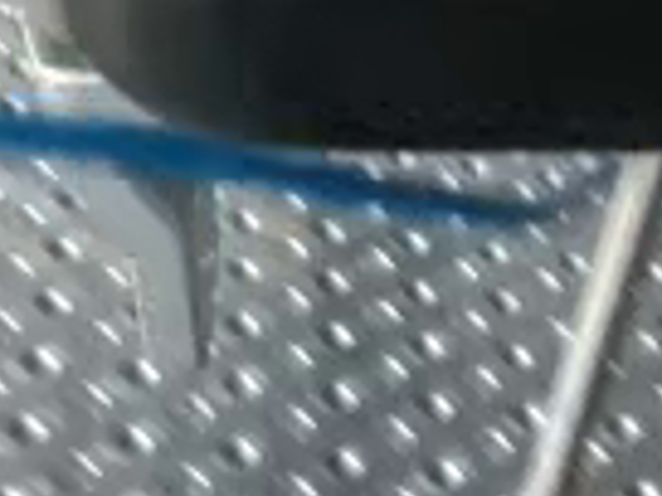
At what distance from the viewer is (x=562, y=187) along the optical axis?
38.3 cm

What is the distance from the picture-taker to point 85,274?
1.045ft

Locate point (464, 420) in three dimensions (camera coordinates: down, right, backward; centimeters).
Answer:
(3.5, 2.7, -29.9)

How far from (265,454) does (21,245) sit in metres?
0.08

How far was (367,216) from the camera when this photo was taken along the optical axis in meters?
0.36

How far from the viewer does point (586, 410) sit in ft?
0.77

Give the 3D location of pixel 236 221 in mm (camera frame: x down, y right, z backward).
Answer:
(-6, -22, -348)

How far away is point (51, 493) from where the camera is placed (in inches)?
10.34

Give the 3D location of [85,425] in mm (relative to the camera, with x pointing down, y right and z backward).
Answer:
(33, -46, -278)

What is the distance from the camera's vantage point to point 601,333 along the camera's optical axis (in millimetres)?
226

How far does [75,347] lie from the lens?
0.30 m

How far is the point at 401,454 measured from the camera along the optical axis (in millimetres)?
287

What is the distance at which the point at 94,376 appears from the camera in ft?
0.95
